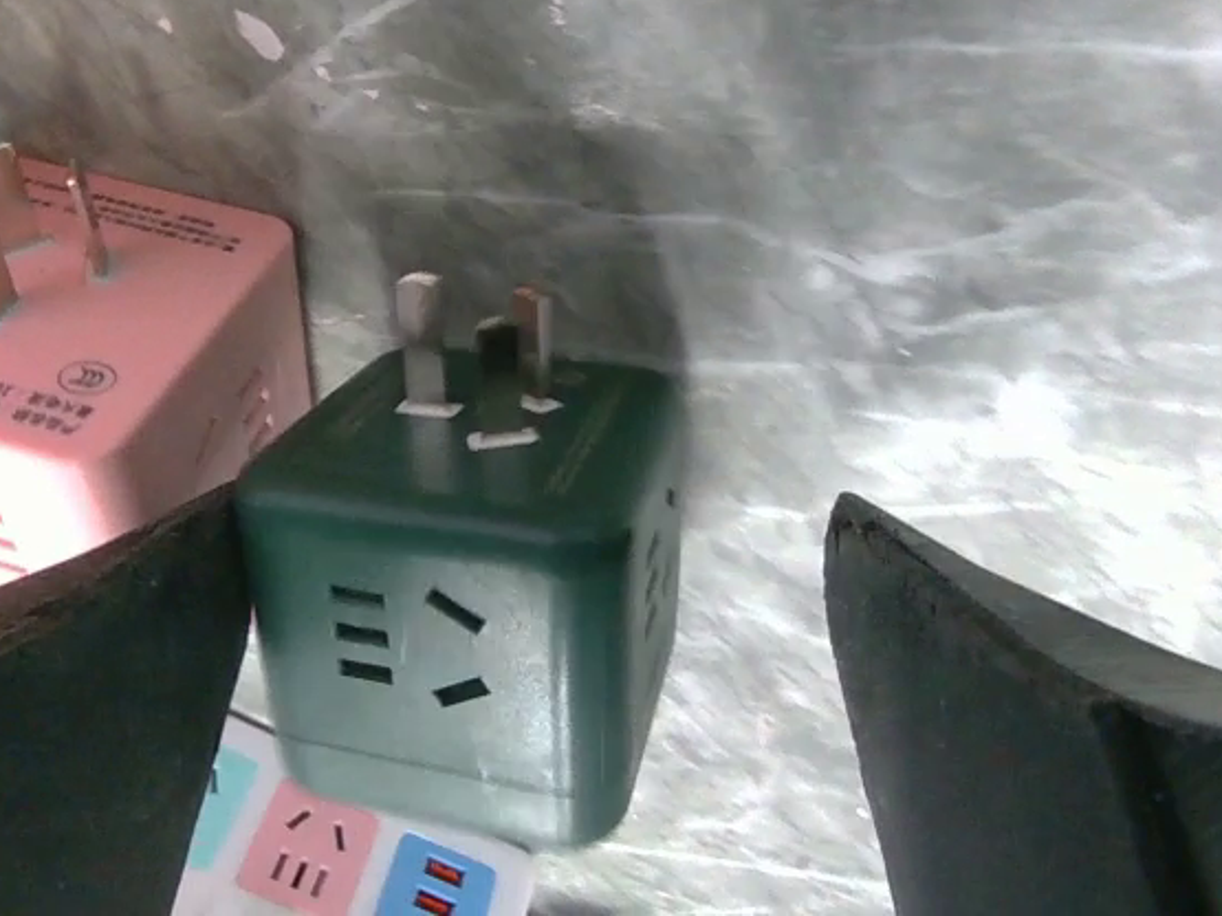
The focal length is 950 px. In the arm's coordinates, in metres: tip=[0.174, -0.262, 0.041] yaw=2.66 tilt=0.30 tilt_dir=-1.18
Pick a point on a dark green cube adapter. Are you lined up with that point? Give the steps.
Dark green cube adapter: pixel (463, 498)
Going straight down, the gripper lands at: (542, 505)
Offset right in the picture ≈ -0.005 m
Offset up in the picture ≈ 0.020 m
Picture right, in the arm's axes = (cos(yaw), sin(yaw)) = (cos(2.66), sin(2.66)) = (-0.886, 0.463)
Picture up, in the arm's axes = (-sin(yaw), cos(yaw)) = (-0.463, -0.886)
Move = offset right × picture right + offset up × picture up = -0.005 × (-0.886, 0.463) + 0.020 × (-0.463, -0.886) = (-0.005, -0.020) m
Target = tip + move = (0.174, -0.262) + (-0.005, -0.020) = (0.169, -0.282) m
Length of the move = √((-0.005)² + (-0.020)²) = 0.021 m
Lined up (within 0.02 m)? 0.021 ≥ 0.02, so no
